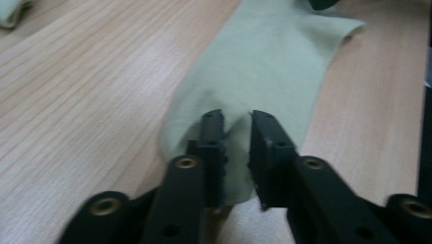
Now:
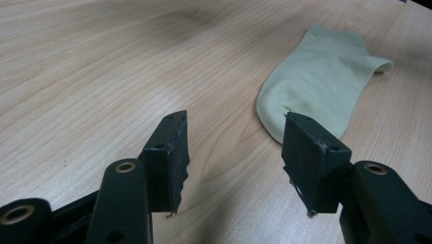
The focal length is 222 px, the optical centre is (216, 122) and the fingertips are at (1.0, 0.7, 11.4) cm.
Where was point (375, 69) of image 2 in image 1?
[342, 38]
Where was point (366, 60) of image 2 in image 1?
[331, 25]
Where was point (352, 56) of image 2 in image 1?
[311, 19]
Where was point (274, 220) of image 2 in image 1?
out of view
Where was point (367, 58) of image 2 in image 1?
[332, 22]
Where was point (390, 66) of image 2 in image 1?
[362, 30]
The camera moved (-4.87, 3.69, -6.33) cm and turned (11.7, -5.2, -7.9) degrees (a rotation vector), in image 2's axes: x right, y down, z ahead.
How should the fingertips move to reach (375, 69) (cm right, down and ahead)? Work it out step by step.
Match in image 1: (342, 38)
Lens distortion: small
Without the rotation = (342, 38) rotated by (-11.7, 5.2, 7.9) degrees = (371, 103)
Shift in y = 103 - 69 = 34 px
Pixels from centre = 103 - 122 = -19 px
Depth = (focal length · move down - pixels from centre · move ahead) / shift = (222 · 3.69 - (-19) · (-6.33)) / 34 = (819.18 - 120.27) / 34 = 698.91 / 34 = 20.6 cm
Right of the camera ≈ 15.0 cm
Down from the camera ≈ -5.0 cm
Offset = (right, down, depth) - fingertips = (15.0, -5.0, 20.6) - (1.0, 0.7, 11.4) = (14.0, -5.7, 9.2) cm
If I closed now, would that point be between the fingertips? no
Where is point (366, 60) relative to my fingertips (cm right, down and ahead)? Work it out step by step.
Match in image 1: (331, 25)
Lens distortion: small
Without the rotation = (331, 25) rotated by (-11.7, 5.2, 7.9) degrees = (359, 89)
Shift in y = 89 - 60 = 29 px
Pixels from centre = 89 - 122 = -33 px
Depth = (focal length · move down - pixels from centre · move ahead) / shift = (222 · 3.69 - (-33) · (-6.33)) / 29 = (819.18 - 208.89) / 29 = 610.29 / 29 = 21.0 cm
Right of the camera ≈ 14.4 cm
Down from the camera ≈ -5.9 cm
Offset = (right, down, depth) - fingertips = (14.4, -5.9, 21.0) - (1.0, 0.7, 11.4) = (13.4, -6.6, 9.6) cm
If I closed now, would that point be between the fingertips? no
